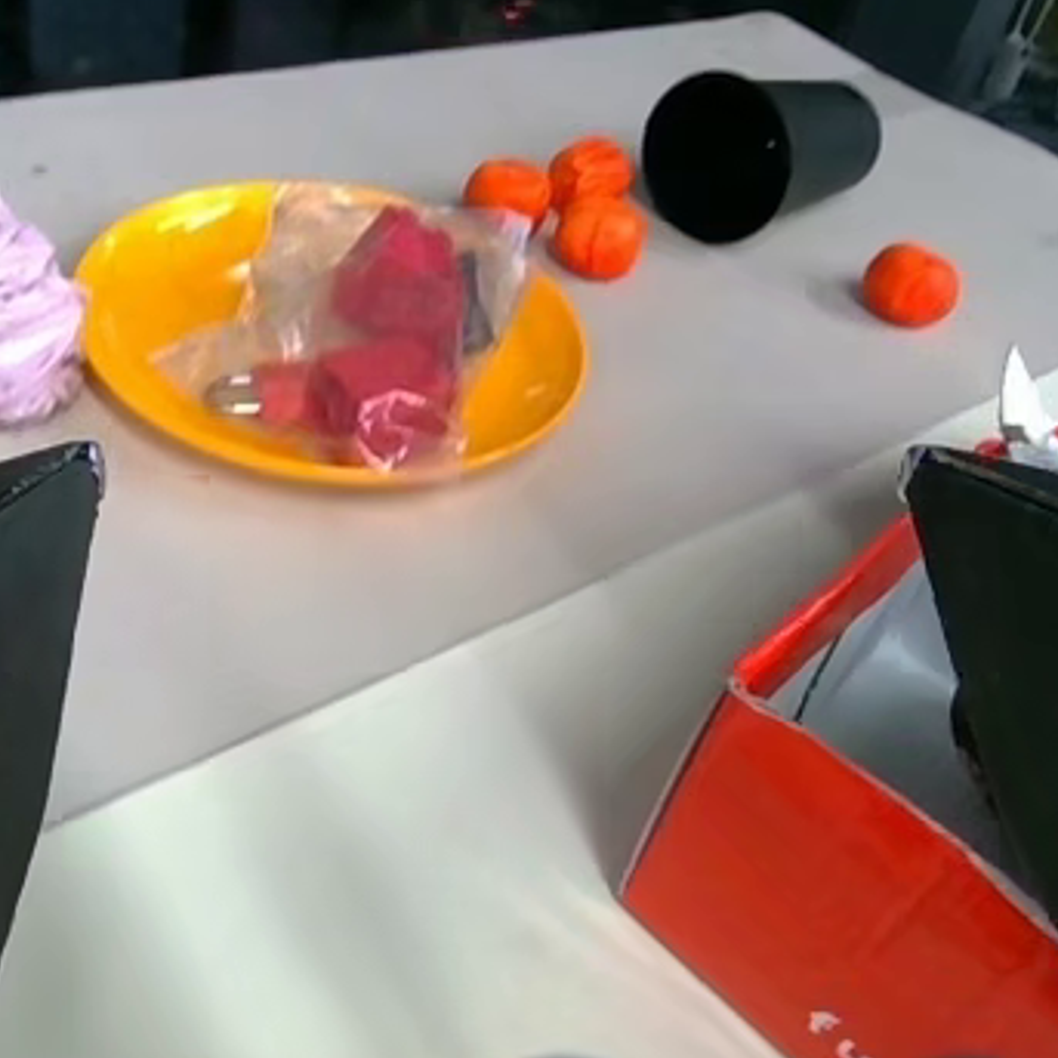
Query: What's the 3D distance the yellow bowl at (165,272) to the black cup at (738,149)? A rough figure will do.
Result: 296 mm
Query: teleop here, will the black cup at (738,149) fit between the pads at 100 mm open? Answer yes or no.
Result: Yes
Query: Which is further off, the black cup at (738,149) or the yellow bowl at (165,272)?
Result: The black cup
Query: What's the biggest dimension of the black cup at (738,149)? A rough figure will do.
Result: 115 mm
